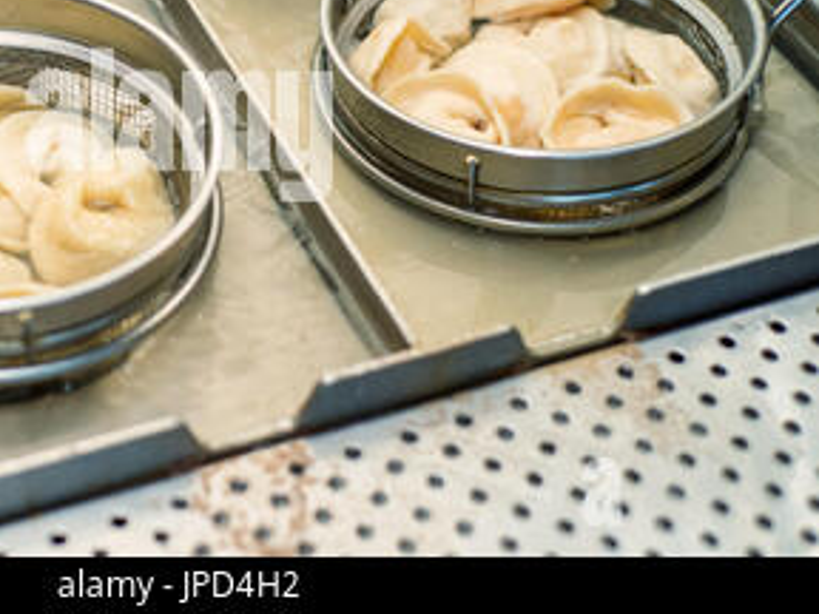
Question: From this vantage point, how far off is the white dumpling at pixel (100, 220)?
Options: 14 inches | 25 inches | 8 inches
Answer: 25 inches

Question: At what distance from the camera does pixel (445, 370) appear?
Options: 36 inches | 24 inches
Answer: 24 inches

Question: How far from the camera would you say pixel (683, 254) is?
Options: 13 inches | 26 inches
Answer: 26 inches

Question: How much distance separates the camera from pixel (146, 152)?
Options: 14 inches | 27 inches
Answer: 27 inches

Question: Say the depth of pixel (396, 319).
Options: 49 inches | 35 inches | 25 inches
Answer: 25 inches

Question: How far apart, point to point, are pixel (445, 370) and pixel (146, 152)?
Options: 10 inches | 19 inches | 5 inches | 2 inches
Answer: 5 inches

